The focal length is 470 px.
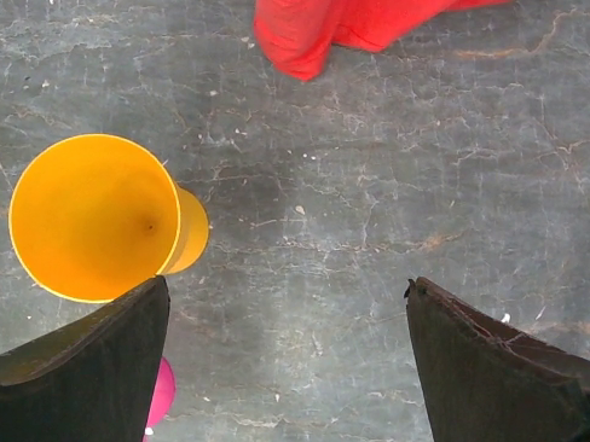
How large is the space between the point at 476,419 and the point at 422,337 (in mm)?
40

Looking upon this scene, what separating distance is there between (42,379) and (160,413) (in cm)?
33.6

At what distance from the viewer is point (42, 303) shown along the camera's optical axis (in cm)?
38.3

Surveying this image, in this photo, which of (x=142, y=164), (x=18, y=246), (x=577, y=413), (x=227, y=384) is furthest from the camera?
(x=227, y=384)

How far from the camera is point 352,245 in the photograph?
40.8cm

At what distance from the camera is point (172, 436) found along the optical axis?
1.273 feet

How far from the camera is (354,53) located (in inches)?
16.37

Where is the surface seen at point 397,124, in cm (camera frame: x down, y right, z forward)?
(-8.4, 8.9, 41.7)

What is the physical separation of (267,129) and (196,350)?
19.7 cm

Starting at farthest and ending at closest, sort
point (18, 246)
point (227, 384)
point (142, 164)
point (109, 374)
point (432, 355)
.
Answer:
1. point (227, 384)
2. point (142, 164)
3. point (18, 246)
4. point (432, 355)
5. point (109, 374)

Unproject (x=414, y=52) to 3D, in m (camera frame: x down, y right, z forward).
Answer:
(-0.148, 0.105, 0.421)

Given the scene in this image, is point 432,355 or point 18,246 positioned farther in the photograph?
point 18,246

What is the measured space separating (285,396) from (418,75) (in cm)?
30.3

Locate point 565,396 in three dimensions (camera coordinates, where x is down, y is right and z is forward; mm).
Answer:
(25, 38, 65)

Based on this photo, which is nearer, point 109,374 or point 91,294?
point 109,374

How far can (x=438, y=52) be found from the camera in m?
0.423

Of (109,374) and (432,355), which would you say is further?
(432,355)

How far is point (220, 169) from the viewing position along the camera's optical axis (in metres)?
0.401

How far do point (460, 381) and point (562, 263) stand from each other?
0.381 m

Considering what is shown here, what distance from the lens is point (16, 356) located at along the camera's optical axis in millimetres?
85

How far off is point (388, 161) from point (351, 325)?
14.7cm

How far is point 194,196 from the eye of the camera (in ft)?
1.294

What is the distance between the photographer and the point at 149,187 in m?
0.315
